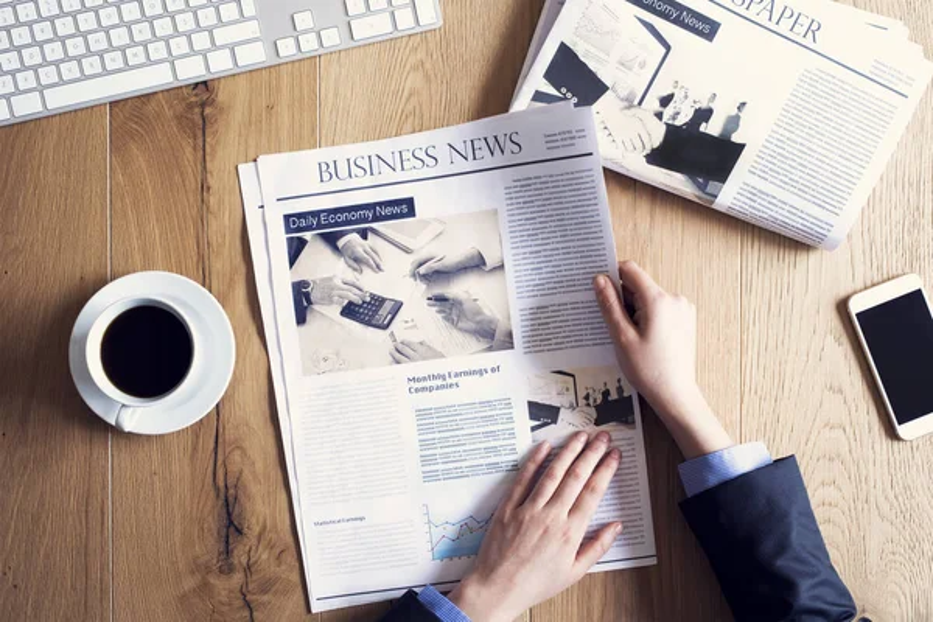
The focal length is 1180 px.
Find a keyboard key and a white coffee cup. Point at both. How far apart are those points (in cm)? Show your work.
Keyboard key: at (109, 86), depth ≈ 91.9 cm
White coffee cup: at (199, 367), depth ≈ 89.8 cm
Offset in the image plane ≈ 23.2 cm
Depth offset = 91.9 - 89.8 = 2.1 cm
Total distance = √(offset in the image plane² + depth offset²) = √(23.2² + 2.1²) = 23.3 cm
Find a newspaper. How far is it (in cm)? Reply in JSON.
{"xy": [422, 375], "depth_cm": 91.9}
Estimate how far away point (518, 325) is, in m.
0.92
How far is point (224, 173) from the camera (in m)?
0.93
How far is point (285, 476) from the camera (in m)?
0.93
